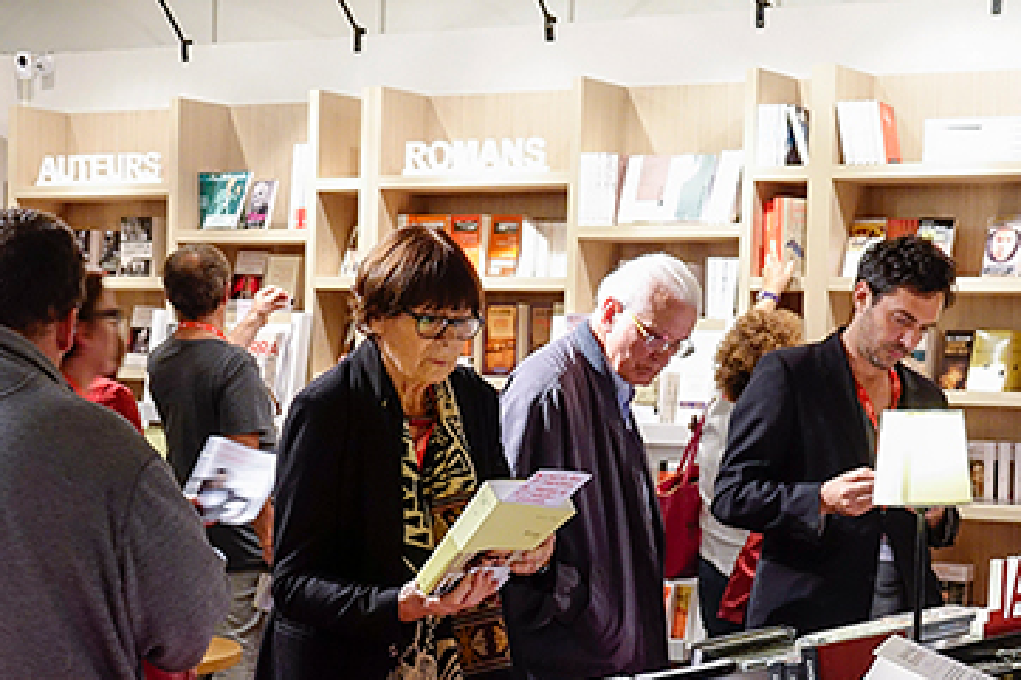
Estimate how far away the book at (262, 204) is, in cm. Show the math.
Endpoints: (264, 179), (254, 228)
Actual size ≈ 23.9 cm
Apparent size = √((264 - 254)² + (228 - 179)²) = 50 px
Focal length ≈ 1780 px
Distance = focal length · actual size / apparent size = 1780 · 23.9 / 50 = 850.8 cm
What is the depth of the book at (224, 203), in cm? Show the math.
Endpoints: (225, 172), (224, 229)
Actual size ≈ 26.9 cm
Apparent size = √((225 - 224)² + (229 - 172)²) = 57 px
Distance = focal length · actual size / apparent size = 1780 · 26.9 / 57 = 840.0 cm
